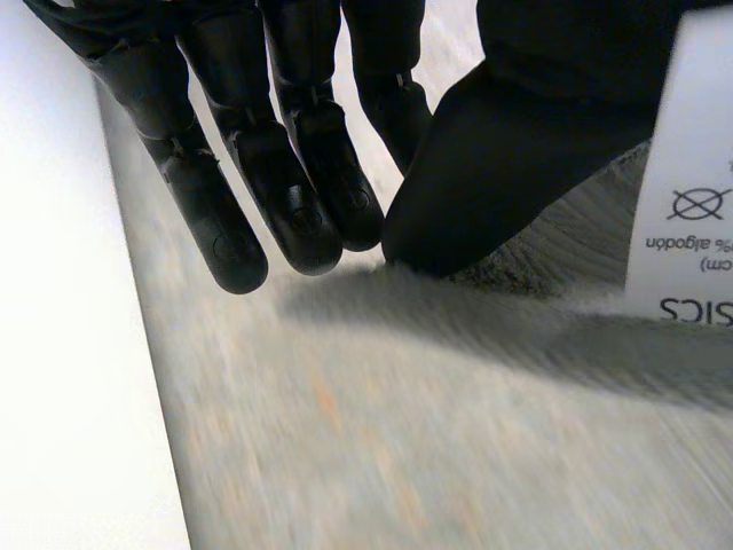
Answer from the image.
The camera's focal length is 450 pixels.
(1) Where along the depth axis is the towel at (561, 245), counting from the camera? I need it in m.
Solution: 0.578 metres or so.
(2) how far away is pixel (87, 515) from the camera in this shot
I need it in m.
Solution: Maybe 0.531 metres.
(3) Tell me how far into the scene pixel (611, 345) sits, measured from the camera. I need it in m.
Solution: Approximately 0.523 metres.
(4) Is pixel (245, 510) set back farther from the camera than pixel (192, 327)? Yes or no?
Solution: No
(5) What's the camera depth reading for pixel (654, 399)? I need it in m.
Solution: I'd say 0.491 metres.
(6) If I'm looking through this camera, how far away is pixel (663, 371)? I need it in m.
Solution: It's 0.499 metres away.
